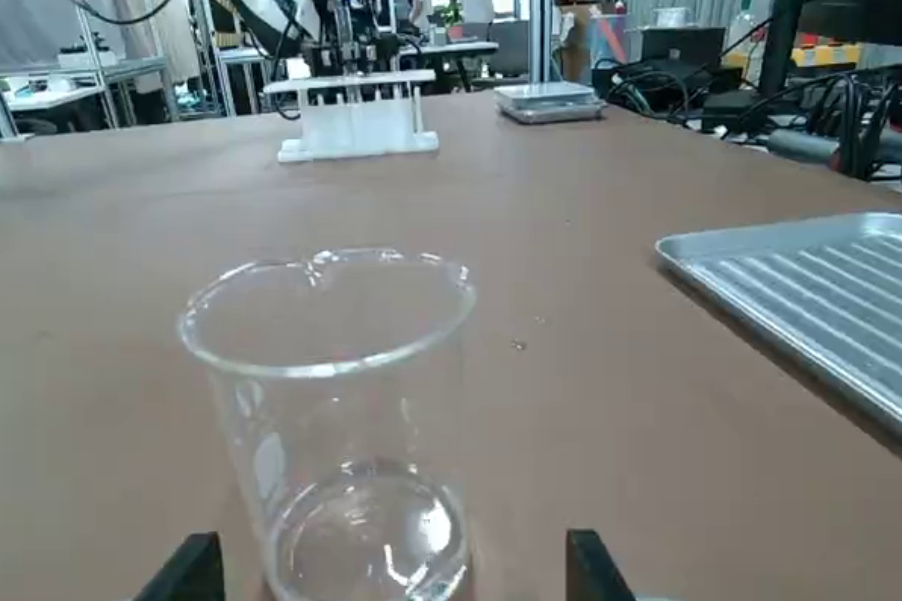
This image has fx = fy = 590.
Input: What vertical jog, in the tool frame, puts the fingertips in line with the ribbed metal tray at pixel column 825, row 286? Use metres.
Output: 0.056 meters up
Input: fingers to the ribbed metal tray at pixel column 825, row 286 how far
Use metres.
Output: About 0.325 meters
